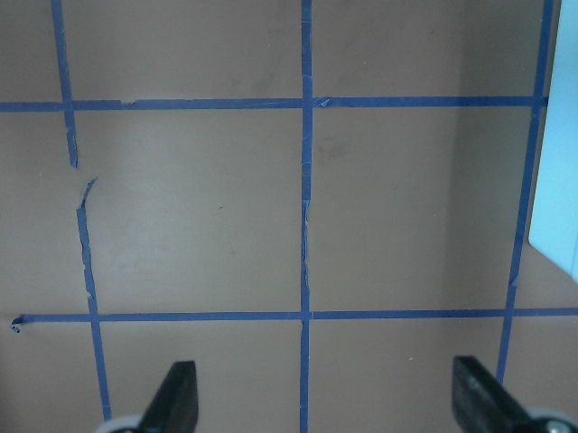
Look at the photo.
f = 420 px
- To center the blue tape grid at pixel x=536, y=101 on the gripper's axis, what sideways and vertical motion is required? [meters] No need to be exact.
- 0.24 m to the right / 0.15 m up
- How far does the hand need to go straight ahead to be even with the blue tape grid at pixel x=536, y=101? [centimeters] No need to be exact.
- 29 cm
